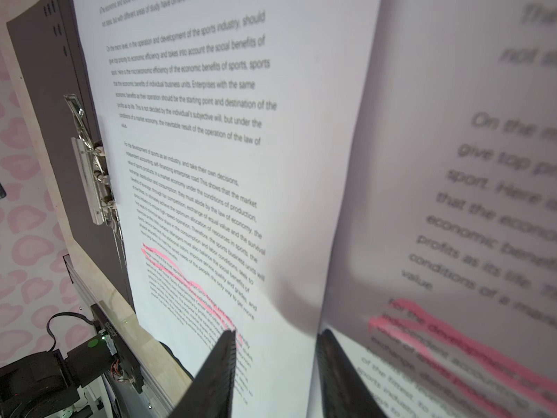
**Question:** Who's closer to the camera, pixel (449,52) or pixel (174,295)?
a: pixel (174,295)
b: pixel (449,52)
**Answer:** b

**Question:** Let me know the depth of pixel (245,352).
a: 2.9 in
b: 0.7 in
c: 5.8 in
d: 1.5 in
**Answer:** c

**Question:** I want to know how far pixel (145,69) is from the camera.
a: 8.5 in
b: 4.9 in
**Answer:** b

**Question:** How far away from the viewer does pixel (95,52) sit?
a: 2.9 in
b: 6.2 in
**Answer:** b

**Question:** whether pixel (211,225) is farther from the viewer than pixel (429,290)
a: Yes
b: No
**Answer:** a

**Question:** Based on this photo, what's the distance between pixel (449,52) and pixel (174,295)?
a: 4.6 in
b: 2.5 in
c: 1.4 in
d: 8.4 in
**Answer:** d

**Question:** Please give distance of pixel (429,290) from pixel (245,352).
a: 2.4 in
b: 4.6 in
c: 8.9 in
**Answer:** b

